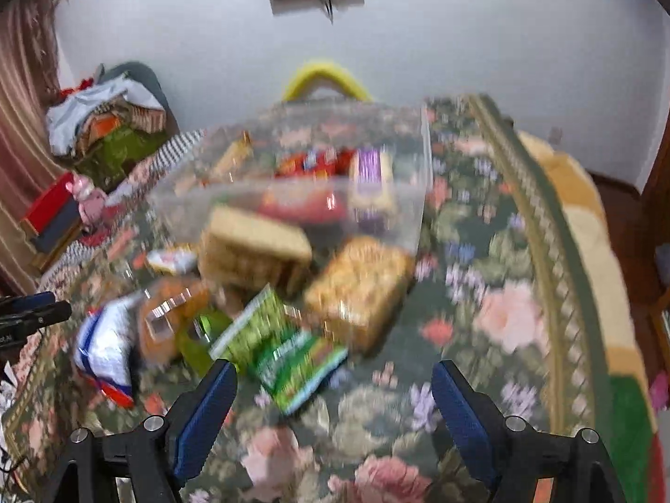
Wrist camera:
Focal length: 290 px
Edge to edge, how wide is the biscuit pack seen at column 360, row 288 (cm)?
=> Approximately 5 centimeters.
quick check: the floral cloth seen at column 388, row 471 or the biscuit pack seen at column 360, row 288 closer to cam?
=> The floral cloth.
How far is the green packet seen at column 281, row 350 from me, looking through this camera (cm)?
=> Maybe 16 centimeters.
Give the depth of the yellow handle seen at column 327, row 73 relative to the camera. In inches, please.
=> Depth: 42 inches.
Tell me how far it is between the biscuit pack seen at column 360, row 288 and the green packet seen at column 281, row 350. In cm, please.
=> The distance is about 6 centimeters.
